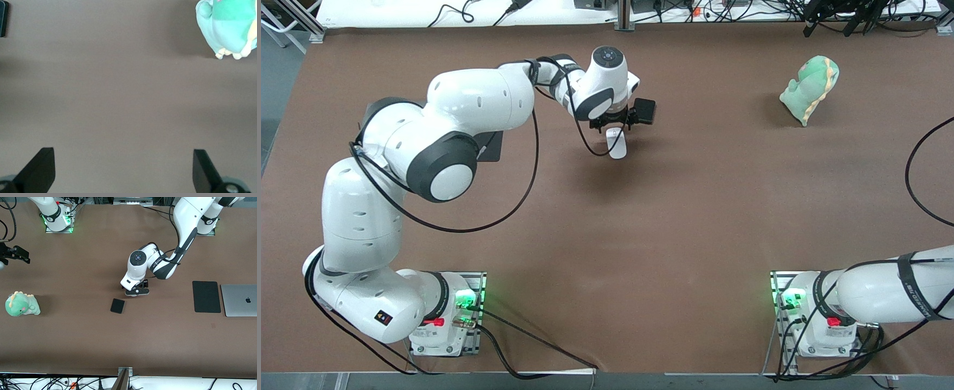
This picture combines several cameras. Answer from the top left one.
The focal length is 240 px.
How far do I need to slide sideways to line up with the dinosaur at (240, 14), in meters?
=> 0.159 right
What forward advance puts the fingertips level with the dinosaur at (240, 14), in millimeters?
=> 198
